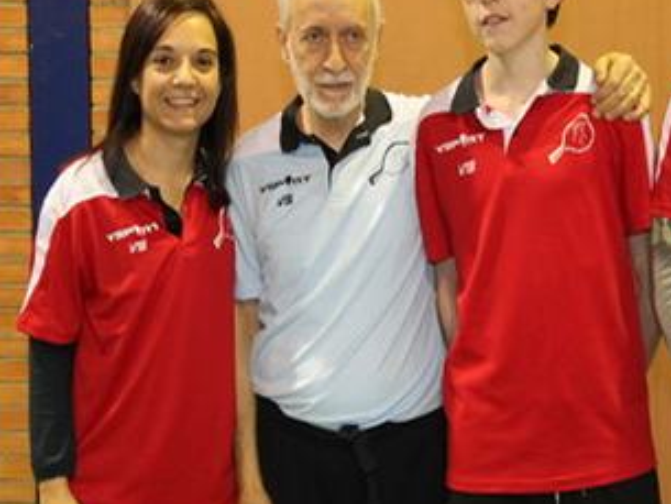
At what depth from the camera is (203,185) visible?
2555 mm

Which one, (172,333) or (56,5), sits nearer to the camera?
(172,333)

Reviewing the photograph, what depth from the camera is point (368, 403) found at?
244cm

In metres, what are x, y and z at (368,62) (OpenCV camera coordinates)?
(0.06, -0.36, 2.49)

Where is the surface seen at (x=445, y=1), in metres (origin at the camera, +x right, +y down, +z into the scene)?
(0.31, -0.72, 3.75)

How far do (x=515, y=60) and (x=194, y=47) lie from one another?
0.60 meters

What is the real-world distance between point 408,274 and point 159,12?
68cm

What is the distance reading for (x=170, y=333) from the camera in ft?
7.97

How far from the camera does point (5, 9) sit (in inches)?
154

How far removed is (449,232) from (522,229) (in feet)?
0.60

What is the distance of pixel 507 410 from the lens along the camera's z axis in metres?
2.35

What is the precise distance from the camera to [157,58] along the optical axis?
2.48m

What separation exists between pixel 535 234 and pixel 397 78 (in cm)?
157

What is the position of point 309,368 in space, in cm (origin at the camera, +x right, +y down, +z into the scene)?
(-5, 22, 247)

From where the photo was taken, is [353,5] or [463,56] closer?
[353,5]

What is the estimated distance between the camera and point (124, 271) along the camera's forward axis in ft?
7.95

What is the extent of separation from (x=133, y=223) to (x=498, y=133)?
0.69 meters

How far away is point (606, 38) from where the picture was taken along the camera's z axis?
12.2 ft

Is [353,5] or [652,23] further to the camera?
[652,23]

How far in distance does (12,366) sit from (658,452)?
76.0 inches

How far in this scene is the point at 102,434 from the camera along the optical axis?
2478mm
